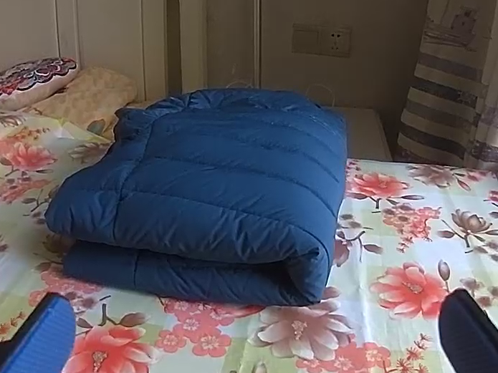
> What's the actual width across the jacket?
24.4 centimetres.
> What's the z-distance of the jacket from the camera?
34.9 centimetres.
